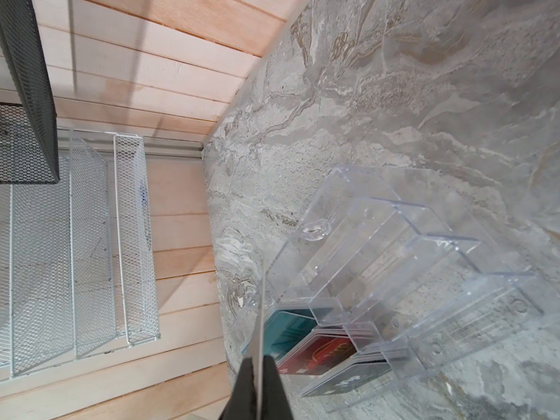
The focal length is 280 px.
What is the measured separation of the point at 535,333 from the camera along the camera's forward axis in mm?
168

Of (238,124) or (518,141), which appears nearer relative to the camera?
(518,141)

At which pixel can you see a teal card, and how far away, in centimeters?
[289, 327], 22.0 centimeters

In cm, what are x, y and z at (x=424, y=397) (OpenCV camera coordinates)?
(10.8, 13.4, 21.9)

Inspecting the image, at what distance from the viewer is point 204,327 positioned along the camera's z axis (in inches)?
22.91

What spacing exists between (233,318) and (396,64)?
17.22 inches

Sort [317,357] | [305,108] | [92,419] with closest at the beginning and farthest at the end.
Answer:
[317,357] → [305,108] → [92,419]

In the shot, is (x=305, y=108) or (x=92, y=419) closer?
(x=305, y=108)

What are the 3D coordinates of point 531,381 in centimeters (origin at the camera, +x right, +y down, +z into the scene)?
(14.3, 9.2, 17.0)

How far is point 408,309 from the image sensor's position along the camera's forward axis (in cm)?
22.6

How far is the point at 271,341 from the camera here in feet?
0.763

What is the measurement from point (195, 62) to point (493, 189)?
0.399 metres

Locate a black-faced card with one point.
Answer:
(345, 376)

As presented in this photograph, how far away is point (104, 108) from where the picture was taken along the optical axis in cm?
46.8

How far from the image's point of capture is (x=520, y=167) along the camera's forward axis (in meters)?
0.171

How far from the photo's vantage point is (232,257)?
1.614 ft

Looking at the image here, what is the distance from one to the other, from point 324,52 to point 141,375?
22.92 inches

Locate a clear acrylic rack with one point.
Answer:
[412,247]

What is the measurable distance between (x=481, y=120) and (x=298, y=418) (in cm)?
35.3

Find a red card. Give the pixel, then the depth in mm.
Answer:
[320, 352], 227 mm

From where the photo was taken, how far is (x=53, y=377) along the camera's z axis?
0.425 metres
